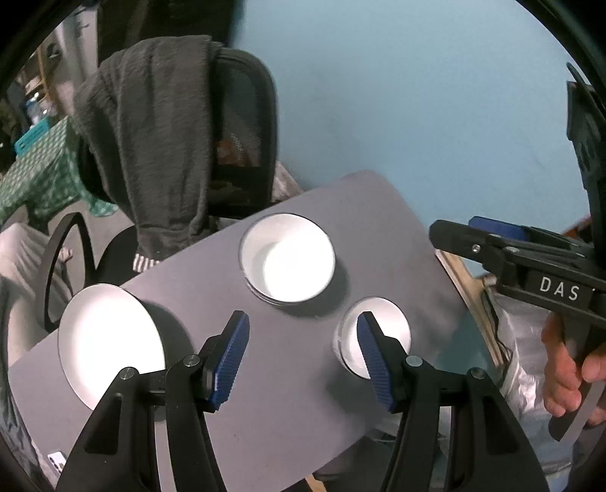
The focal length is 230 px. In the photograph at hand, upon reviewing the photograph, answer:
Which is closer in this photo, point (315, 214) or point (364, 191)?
point (315, 214)

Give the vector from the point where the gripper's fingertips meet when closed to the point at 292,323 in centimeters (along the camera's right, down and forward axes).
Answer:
(-1.2, 5.9, 18.1)

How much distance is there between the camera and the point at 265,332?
0.298 meters

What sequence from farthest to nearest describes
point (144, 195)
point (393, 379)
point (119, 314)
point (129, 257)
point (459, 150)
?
point (129, 257), point (144, 195), point (459, 150), point (119, 314), point (393, 379)

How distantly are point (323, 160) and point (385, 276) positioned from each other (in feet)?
1.256

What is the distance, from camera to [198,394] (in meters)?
0.061

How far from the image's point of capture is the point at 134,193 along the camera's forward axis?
1.262ft

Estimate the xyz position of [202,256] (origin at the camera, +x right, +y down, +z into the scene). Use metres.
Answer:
(-0.143, 0.000, 0.314)

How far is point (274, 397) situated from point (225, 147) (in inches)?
16.10

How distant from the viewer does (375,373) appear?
0.268ft

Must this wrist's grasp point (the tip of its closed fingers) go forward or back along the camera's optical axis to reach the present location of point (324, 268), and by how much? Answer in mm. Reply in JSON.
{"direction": "forward", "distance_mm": 164}

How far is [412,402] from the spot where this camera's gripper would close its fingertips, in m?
0.085

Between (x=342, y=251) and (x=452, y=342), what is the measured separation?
291mm

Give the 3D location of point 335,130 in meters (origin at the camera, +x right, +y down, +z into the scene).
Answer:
(0.082, -0.308, 0.507)

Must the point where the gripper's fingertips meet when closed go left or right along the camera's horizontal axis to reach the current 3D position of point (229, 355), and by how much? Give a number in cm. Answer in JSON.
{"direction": "left", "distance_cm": 2.8}

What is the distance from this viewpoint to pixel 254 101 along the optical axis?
291mm

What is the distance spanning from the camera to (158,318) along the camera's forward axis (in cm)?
26.4

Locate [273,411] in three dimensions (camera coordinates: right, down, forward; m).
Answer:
(-0.037, 0.207, 0.258)

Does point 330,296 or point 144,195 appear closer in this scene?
point 330,296

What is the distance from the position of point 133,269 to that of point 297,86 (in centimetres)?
63.3

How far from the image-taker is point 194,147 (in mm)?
343

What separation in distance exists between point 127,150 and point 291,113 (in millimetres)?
465

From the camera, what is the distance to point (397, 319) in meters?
0.294

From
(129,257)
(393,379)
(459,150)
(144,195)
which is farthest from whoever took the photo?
(129,257)

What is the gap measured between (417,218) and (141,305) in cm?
52.1

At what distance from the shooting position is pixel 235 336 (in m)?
0.091
